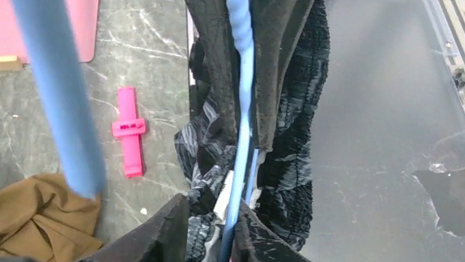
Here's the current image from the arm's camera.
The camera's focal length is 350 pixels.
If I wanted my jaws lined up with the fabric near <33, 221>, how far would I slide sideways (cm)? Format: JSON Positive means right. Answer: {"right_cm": -25.6}
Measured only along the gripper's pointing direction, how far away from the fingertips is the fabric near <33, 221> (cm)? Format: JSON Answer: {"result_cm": 15.4}
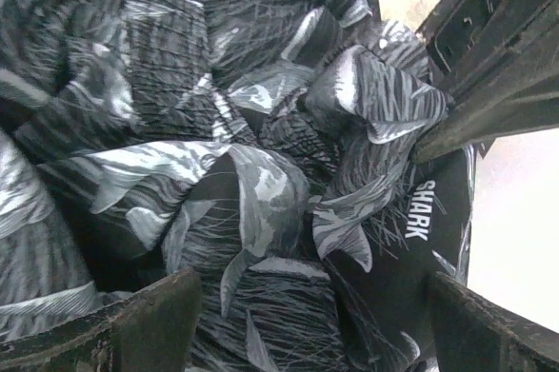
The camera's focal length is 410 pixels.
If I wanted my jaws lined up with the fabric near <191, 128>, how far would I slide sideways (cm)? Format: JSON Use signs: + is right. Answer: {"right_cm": -6.3}
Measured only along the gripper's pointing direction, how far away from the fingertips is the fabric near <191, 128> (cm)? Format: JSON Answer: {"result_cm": 8.7}
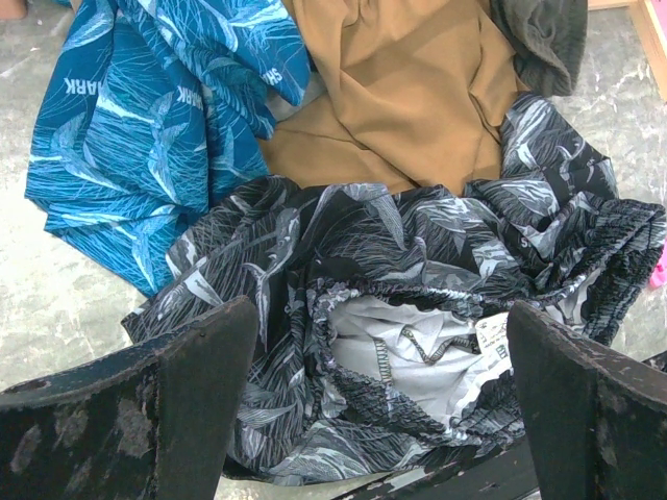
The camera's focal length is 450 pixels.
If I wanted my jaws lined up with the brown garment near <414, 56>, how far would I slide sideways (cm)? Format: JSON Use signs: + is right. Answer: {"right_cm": 1.6}
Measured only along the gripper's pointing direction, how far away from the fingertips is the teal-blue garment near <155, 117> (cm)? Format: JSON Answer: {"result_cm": 14.9}
